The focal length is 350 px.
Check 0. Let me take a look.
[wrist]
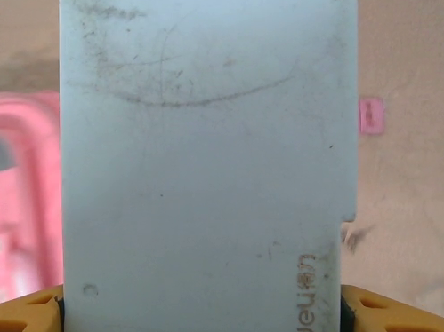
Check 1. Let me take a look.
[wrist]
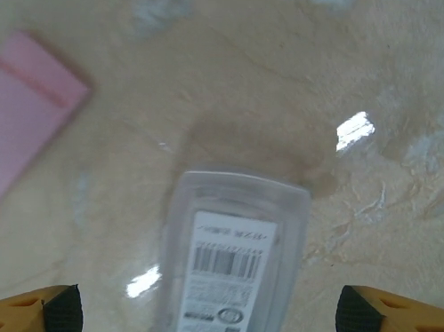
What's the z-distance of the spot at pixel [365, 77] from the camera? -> 105 mm
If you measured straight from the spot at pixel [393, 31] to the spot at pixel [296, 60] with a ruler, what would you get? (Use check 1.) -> 28 mm
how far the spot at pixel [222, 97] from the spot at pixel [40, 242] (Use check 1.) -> 87 mm
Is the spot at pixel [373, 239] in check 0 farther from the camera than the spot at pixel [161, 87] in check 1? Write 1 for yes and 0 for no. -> 1
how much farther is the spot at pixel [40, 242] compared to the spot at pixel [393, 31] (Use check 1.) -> 27 mm
